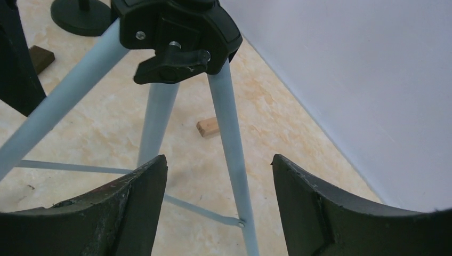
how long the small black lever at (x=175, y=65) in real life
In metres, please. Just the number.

0.032

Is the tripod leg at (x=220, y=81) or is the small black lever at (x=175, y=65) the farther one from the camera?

tripod leg

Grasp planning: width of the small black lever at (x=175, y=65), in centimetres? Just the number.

2.0

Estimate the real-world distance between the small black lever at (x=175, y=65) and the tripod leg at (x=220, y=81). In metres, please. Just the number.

0.034

